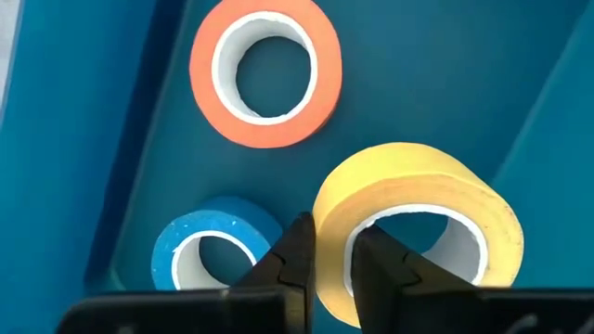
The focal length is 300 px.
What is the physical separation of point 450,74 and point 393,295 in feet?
0.349

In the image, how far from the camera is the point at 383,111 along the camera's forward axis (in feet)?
0.446

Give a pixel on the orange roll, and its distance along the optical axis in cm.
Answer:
[206, 65], 11.3 cm

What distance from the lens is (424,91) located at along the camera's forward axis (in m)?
0.133

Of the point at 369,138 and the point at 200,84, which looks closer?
the point at 200,84

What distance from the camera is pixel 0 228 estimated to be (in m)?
0.100

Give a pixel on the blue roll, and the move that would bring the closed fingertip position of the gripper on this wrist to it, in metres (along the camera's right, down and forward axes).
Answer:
(172,245), offset (-0.065, 0.013, 0.019)

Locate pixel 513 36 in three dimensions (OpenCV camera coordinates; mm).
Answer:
(91, -56, 126)

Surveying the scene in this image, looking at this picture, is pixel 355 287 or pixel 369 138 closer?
pixel 355 287

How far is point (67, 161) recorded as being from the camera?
0.375ft

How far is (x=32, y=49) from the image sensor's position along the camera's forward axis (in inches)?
3.45

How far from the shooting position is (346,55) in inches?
5.25

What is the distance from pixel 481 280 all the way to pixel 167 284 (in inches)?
4.82

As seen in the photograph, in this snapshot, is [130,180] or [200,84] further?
[130,180]

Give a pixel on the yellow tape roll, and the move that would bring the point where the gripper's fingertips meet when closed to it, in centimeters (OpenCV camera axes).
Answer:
(418, 176), offset (2.1, -1.7, -3.1)

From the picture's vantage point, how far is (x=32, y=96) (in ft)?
0.305

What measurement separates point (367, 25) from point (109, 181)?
0.137 meters

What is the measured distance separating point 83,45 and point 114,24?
1.5cm

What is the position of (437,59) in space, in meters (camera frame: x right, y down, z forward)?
(0.060, -0.048, 0.130)

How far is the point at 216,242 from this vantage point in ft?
0.494
